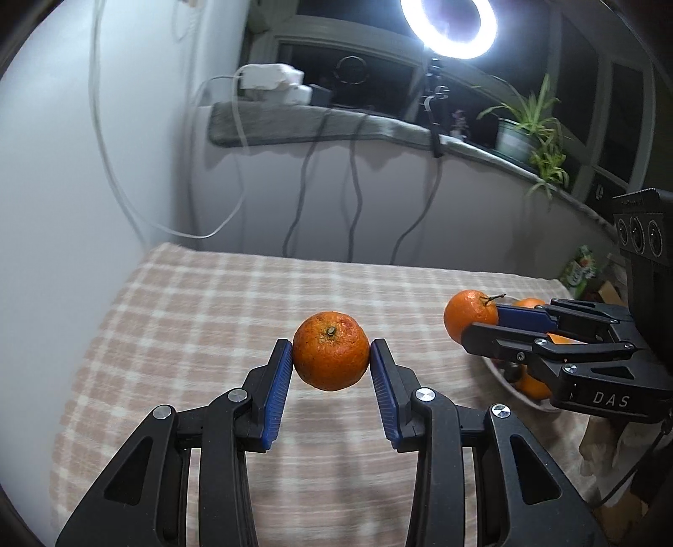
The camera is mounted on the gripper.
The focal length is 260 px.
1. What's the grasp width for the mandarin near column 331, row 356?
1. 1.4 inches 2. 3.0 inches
1
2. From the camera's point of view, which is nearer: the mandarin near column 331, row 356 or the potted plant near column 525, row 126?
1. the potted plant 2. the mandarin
2
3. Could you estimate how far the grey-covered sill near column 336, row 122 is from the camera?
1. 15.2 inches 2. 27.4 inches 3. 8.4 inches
1
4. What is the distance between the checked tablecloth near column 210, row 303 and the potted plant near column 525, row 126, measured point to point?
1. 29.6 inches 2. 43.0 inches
1
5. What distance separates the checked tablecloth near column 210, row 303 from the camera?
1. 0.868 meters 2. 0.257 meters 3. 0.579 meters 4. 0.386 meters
2
